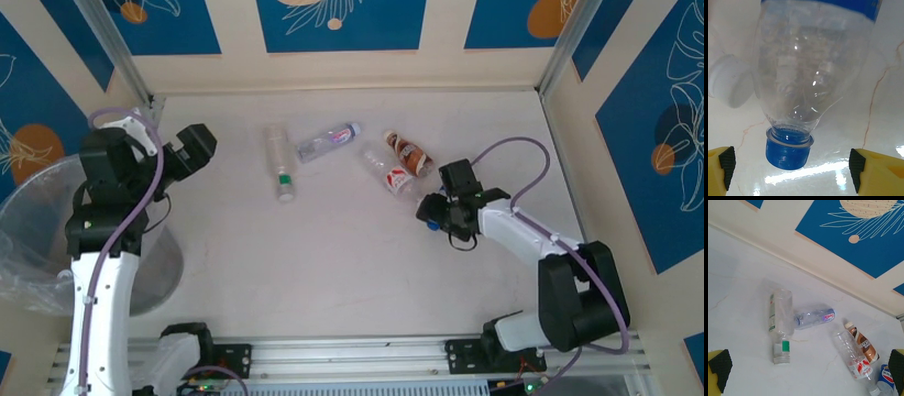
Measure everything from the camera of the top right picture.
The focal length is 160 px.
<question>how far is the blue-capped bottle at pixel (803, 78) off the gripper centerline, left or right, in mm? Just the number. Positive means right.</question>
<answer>5</answer>
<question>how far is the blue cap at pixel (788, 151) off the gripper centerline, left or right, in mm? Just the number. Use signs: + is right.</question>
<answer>-3</answer>
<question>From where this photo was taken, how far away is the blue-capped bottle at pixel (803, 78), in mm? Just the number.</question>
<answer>83</answer>
